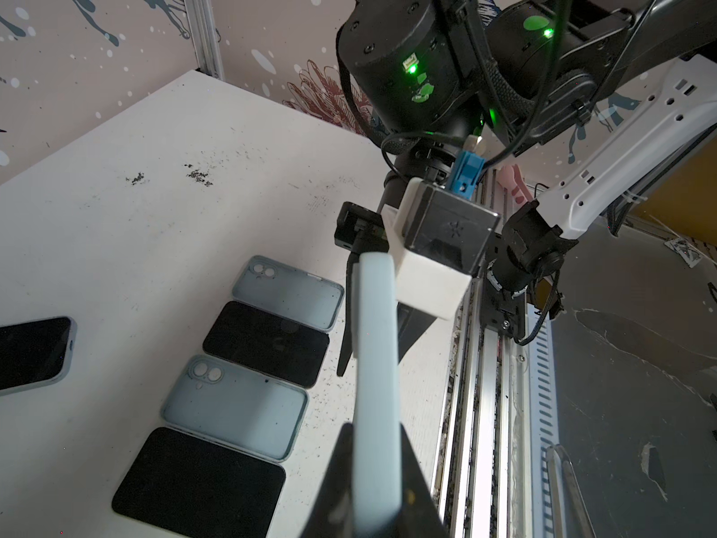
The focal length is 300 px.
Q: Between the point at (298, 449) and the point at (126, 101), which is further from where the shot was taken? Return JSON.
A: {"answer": "point at (126, 101)"}
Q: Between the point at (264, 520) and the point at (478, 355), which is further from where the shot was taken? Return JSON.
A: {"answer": "point at (478, 355)"}
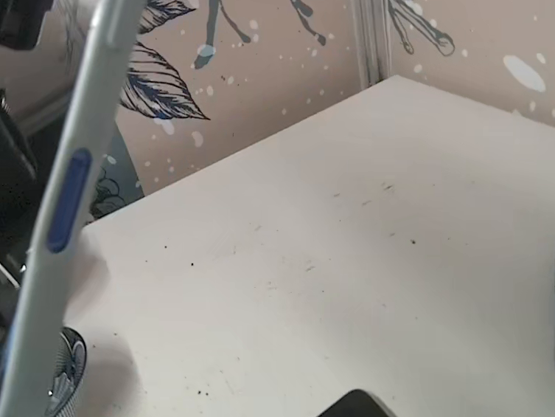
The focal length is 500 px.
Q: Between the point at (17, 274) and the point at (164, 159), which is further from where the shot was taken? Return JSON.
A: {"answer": "point at (164, 159)"}
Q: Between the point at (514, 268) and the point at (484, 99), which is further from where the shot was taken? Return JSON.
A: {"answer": "point at (484, 99)"}
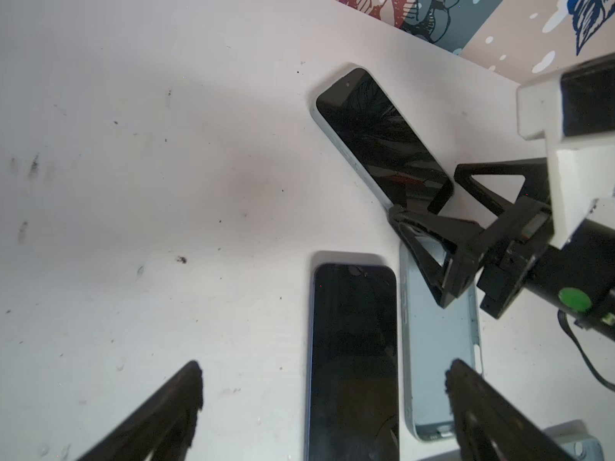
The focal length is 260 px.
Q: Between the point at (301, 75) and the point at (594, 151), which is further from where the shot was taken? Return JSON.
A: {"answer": "point at (301, 75)"}
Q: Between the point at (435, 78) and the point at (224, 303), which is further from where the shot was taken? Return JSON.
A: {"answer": "point at (435, 78)"}
